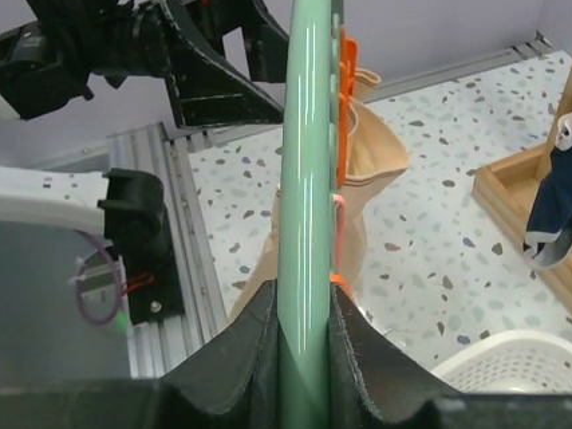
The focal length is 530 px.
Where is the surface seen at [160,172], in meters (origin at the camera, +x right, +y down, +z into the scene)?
(-0.201, -0.067, 0.858)

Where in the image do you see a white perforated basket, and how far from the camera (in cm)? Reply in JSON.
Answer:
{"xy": [527, 369], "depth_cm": 53.9}

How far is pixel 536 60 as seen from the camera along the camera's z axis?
929mm

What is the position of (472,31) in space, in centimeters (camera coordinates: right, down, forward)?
(34.7, -34.0, 97.1)

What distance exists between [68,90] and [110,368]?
1.129 feet

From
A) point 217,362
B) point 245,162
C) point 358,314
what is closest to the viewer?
point 217,362

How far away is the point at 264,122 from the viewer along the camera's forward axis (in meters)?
0.412

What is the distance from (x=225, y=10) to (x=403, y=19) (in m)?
0.548

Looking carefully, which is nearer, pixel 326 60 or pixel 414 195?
pixel 326 60

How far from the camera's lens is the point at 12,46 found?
47.3 cm

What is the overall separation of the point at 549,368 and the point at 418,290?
18.4 centimetres

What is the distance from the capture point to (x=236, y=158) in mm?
862

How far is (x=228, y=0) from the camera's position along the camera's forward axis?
459mm

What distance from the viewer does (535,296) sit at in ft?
2.085

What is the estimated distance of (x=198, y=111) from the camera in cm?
41.5

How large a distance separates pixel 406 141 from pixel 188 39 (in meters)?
0.531

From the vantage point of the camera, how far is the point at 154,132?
36.33 inches

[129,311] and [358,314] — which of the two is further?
[129,311]

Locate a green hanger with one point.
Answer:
(308,141)
